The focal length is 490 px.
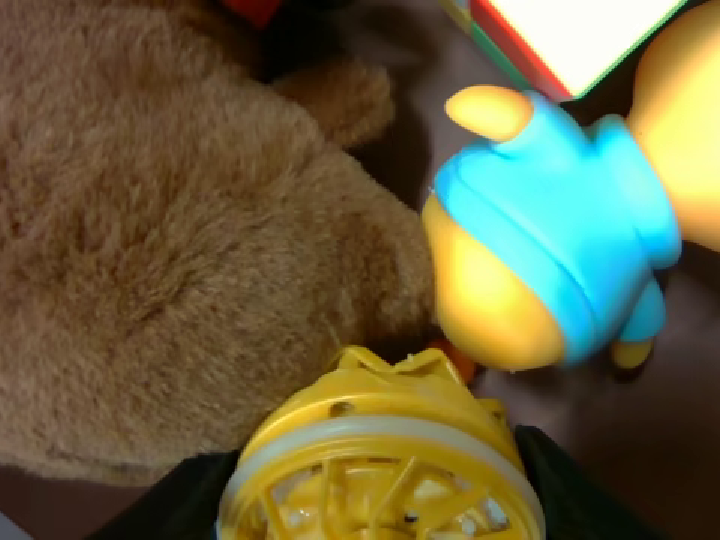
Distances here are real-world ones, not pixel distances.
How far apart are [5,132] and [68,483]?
17.8cm

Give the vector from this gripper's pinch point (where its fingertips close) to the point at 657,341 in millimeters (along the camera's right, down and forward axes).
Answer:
(80, -14, 39)

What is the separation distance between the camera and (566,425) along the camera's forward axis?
147 mm

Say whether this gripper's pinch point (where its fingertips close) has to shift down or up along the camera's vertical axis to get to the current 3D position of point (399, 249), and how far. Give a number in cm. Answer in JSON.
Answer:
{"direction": "up", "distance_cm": 3.8}

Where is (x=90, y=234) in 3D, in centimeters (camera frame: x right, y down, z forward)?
(-4.1, -0.5, 7.6)

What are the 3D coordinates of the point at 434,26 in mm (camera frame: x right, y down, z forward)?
(19, -62, 121)

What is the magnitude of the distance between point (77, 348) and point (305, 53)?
94mm

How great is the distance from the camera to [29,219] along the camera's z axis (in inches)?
2.99

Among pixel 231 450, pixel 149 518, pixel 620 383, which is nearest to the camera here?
pixel 149 518

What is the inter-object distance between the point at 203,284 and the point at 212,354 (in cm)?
1.1

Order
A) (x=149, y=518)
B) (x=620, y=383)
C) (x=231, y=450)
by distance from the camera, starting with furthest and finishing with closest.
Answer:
(x=620, y=383), (x=231, y=450), (x=149, y=518)

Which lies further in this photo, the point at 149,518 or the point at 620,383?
the point at 620,383

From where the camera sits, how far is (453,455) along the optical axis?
6.6cm

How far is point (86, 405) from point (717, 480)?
0.557 ft

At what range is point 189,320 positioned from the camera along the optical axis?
0.078 m

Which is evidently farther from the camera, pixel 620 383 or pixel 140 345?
pixel 620 383

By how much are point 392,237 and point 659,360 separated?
3.76 inches

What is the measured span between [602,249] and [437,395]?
0.044 metres

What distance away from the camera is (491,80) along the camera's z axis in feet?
0.400

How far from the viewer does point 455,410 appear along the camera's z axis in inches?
2.85

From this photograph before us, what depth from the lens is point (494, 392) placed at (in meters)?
0.149

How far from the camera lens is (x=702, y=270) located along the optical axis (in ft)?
0.411

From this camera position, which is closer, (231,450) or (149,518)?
(149,518)

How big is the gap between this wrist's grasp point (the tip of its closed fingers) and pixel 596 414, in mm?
84

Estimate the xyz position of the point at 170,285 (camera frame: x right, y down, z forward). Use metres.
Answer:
(-0.030, 0.002, 0.078)

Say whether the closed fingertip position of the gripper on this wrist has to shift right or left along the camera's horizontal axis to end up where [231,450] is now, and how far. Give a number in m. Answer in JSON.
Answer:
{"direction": "left", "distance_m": 0.026}

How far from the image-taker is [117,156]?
3.08 inches
